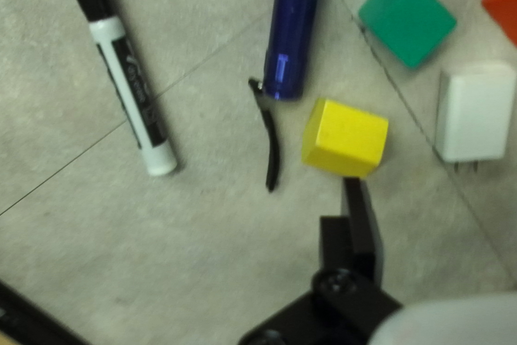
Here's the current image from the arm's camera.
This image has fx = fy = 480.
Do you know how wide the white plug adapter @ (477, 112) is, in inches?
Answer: 1.7 inches
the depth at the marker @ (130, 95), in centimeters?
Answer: 26.9 centimeters
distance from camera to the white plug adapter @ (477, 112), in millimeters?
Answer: 283 millimeters
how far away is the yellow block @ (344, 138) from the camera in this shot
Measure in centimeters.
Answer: 27.2 centimeters
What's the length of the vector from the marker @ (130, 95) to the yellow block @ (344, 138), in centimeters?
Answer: 12.2 centimeters
